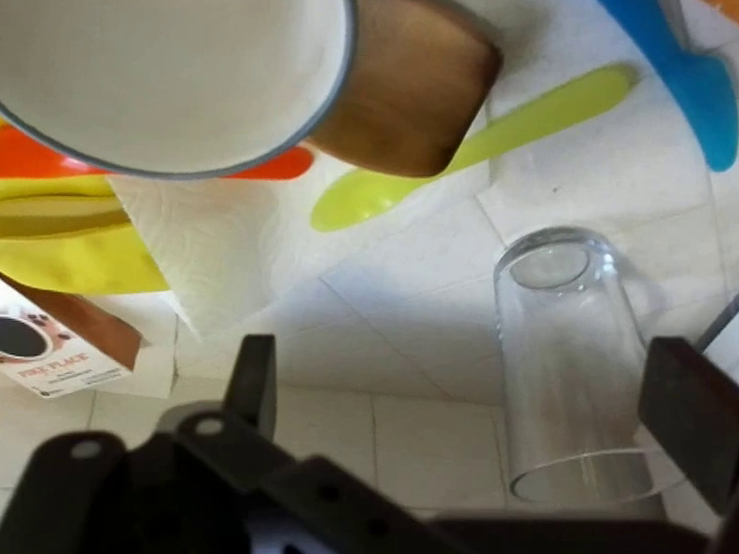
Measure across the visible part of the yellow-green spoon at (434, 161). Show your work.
True size ≈ 16.0 cm
Endpoints: (310, 216), (637, 74)
Apparent size = sqrt((637 - 310)^2 + (216 - 74)^2) = 357 px
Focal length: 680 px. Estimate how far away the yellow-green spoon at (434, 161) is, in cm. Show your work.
Depth = focal length * true size / apparent size = 680 * 16.0 / 357 = 30.5 cm
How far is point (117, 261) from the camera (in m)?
0.34
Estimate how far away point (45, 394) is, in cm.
47.6
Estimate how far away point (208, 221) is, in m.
0.32
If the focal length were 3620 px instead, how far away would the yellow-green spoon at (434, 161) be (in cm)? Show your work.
Depth = focal length * true size / apparent size = 3620 * 16.0 / 357 = 162.2 cm
